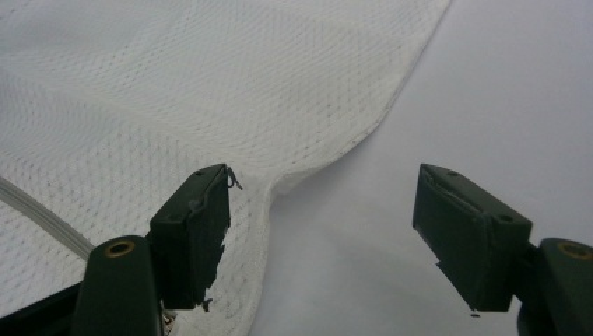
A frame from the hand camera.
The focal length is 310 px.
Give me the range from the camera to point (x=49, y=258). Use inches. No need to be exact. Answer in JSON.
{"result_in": 6}

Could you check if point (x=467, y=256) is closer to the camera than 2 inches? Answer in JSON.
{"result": false}

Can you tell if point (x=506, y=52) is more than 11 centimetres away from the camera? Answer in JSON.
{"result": true}

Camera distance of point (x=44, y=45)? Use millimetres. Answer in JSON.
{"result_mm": 262}

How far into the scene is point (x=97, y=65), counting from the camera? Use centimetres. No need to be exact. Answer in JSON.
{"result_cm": 24}

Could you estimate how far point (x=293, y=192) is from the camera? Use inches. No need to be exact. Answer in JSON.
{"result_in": 7}

